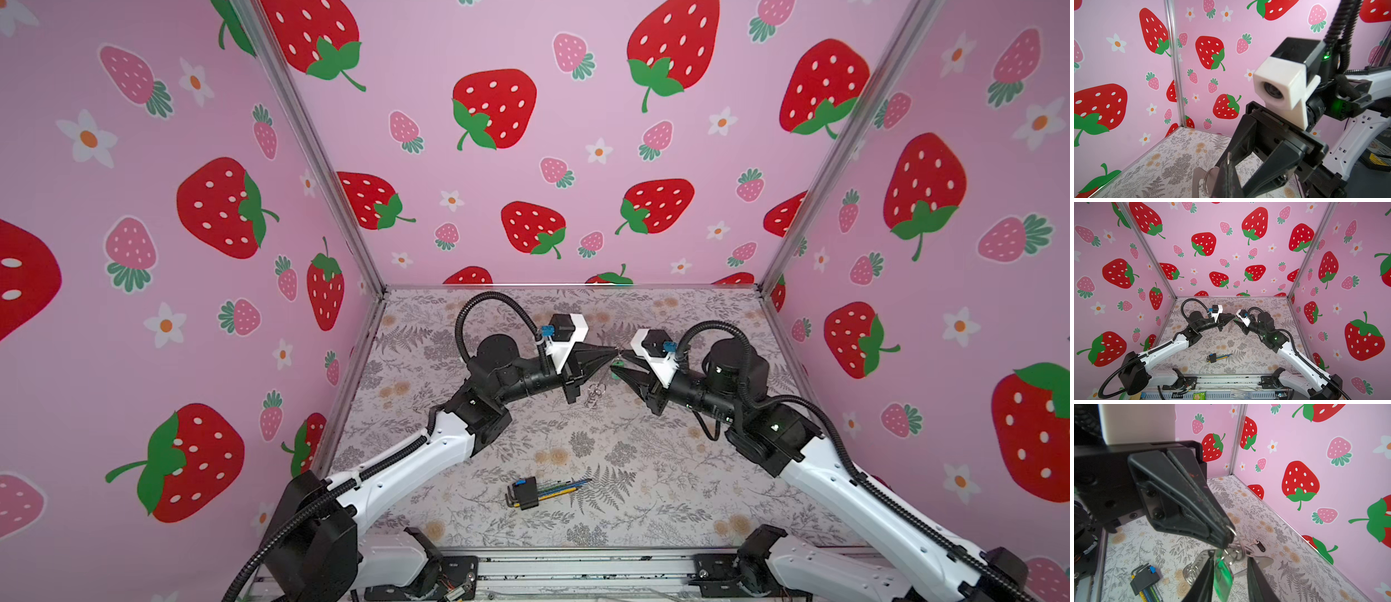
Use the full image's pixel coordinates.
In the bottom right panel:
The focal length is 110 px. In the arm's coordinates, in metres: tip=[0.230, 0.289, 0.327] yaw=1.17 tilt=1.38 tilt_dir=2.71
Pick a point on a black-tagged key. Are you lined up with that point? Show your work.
Black-tagged key: at (1259, 545)
Going straight down, the gripper lands at: (1229, 563)
Error right in the image: about 0.186 m
Error up in the image: about 0.219 m
Image right, in the arm's axes = (cos(yaw), sin(yaw)) = (cos(1.17), sin(1.17)) = (0.390, 0.921)
Image up, in the arm's axes = (-sin(yaw), cos(yaw)) = (-0.921, 0.390)
Move = error right * image right + error up * image up = 0.186 * (0.390, 0.921) + 0.219 * (-0.921, 0.390) = (-0.129, 0.257) m
Goal = tip + move = (0.230, 0.289) + (-0.129, 0.257) = (0.101, 0.546) m
Length of the move = sqrt((-0.129)^2 + 0.257^2) = 0.288 m
Lined up (within 0.02 m)? 0.288 >= 0.02, so no
